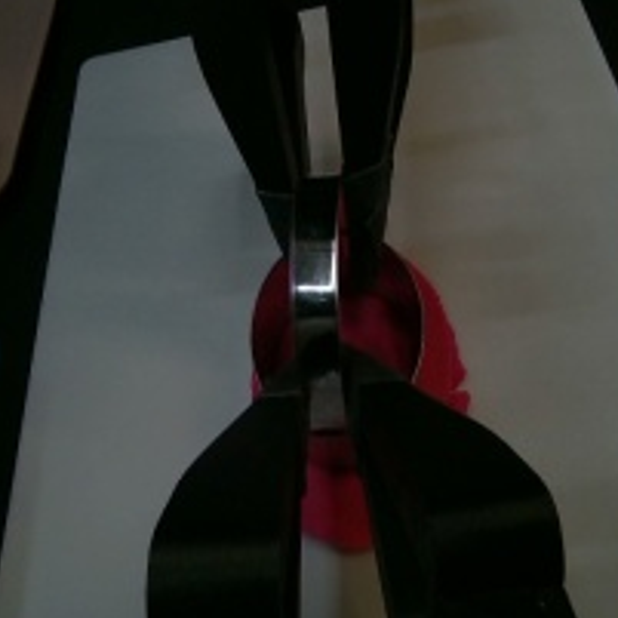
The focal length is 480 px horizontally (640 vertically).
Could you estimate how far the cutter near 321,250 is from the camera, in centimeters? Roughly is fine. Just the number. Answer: 12
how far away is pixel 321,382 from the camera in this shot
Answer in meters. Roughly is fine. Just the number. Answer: 0.13
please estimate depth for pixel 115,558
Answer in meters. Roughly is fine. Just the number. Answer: 0.16
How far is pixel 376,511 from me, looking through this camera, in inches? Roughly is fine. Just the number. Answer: 5
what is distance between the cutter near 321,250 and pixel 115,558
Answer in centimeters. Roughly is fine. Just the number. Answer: 11
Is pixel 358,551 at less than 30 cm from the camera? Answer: Yes
